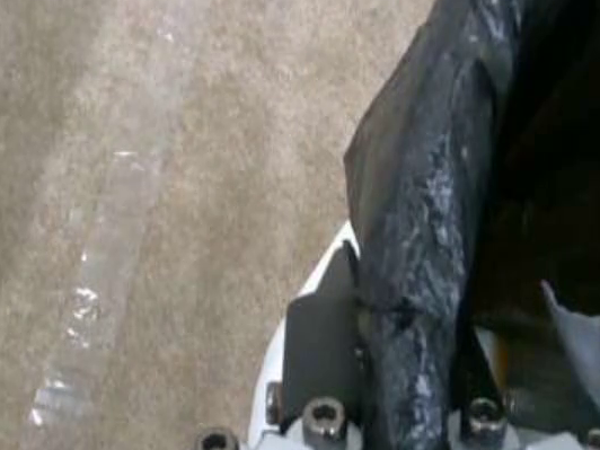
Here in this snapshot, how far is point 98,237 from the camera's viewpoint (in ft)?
1.724

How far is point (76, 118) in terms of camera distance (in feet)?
1.874

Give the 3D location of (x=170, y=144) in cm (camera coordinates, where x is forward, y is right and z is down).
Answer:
(58.4, -13.5, -6.1)

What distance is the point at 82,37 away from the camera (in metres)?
0.613

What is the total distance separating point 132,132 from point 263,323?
0.204 metres

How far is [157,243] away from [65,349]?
0.111 meters

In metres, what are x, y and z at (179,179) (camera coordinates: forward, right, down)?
(0.571, -0.123, -0.034)

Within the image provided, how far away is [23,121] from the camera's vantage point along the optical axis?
557mm

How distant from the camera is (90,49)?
2.000ft

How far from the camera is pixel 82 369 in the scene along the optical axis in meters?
0.474

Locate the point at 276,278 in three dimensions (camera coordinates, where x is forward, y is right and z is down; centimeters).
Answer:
(55.2, -2.3, 4.1)

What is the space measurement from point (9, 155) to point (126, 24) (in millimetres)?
173

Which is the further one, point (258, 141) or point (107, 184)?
point (258, 141)

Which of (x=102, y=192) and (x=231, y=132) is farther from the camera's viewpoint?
(x=231, y=132)

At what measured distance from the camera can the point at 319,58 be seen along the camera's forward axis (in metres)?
0.680

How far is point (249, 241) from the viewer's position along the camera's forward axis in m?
0.561

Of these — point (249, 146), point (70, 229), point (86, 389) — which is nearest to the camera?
point (86, 389)

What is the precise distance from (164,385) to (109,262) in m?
0.104

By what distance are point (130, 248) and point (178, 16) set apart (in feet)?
0.773

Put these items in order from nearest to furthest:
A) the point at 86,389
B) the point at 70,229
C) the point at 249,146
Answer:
the point at 86,389, the point at 70,229, the point at 249,146

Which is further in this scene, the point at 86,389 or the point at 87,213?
the point at 87,213

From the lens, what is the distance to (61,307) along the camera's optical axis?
1.611ft

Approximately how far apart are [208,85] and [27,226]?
22.0 centimetres
